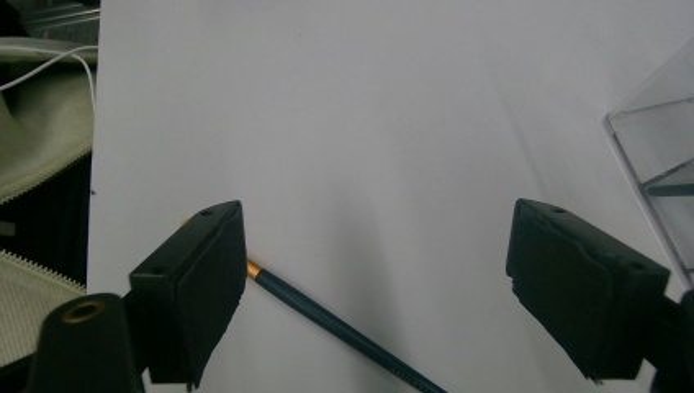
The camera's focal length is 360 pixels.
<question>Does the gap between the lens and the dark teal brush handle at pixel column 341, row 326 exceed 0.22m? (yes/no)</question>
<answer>no</answer>
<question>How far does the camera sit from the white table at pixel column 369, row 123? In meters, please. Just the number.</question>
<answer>0.196</answer>
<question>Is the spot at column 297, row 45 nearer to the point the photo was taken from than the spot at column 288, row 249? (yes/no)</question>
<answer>no</answer>
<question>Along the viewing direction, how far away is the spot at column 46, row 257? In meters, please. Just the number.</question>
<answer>0.203</answer>
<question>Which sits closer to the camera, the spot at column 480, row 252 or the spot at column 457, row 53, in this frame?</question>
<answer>spot at column 480, row 252</answer>
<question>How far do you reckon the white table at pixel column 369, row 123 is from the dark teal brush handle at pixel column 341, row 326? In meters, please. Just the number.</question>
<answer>0.106</answer>
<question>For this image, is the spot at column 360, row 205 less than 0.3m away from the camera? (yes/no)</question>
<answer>yes</answer>
